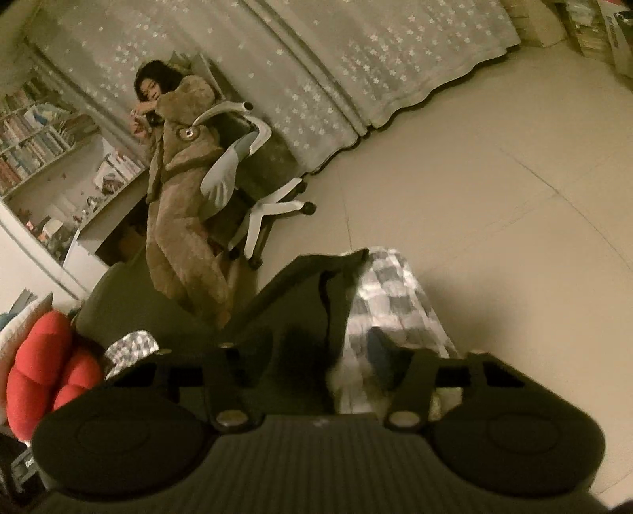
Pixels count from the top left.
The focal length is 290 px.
Which one is more in the foreground, the grey-and-white checked cloth at (392, 300) or the white office chair at (220, 181)?
grey-and-white checked cloth

Give the 3D distance separating the grey-and-white checked cloth at (392, 300) and the brown plush robe at (181, 189). Use inches.
39

how far between the white office chair at (220, 181) and the spot at pixel (159, 252)
Use inches.
13

Which would the camera see as farther away: the brown plush robe at (181, 189) or the spot at pixel (476, 338)?
brown plush robe at (181, 189)

Depth of the spot at pixel (225, 127) from the viewer? Use inches.
45

